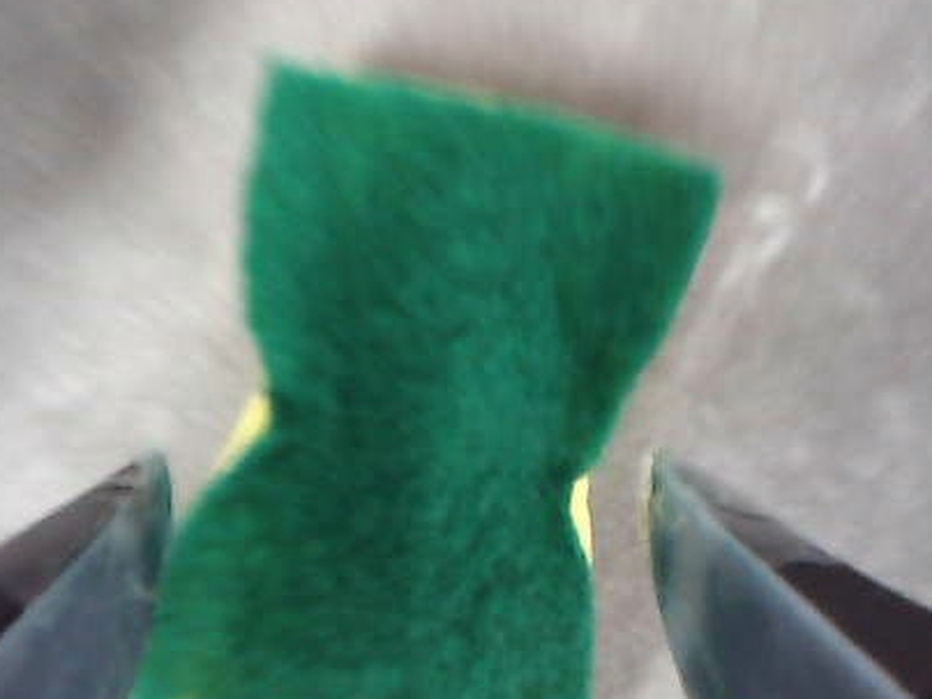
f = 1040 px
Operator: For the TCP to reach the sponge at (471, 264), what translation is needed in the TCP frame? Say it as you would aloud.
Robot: right by one centimetre, up by two centimetres and forward by two centimetres
